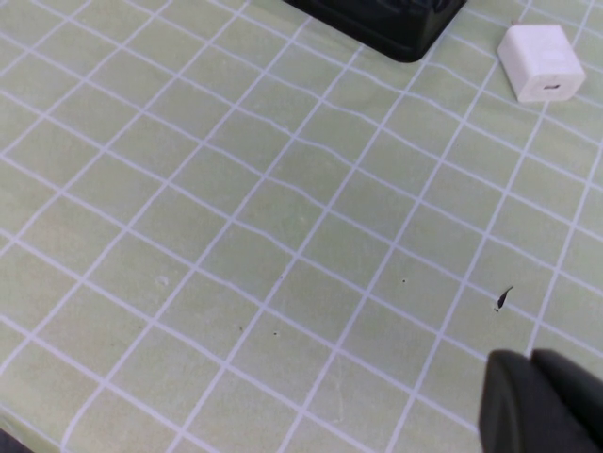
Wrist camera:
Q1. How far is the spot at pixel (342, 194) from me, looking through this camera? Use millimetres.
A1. 374

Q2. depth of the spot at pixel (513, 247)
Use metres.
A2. 0.370

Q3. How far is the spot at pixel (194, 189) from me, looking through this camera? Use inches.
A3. 14.2

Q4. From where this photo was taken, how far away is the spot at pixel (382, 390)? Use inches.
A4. 12.3

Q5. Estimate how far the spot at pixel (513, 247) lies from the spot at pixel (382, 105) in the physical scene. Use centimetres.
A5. 13.7

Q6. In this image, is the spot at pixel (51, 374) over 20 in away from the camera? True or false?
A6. false

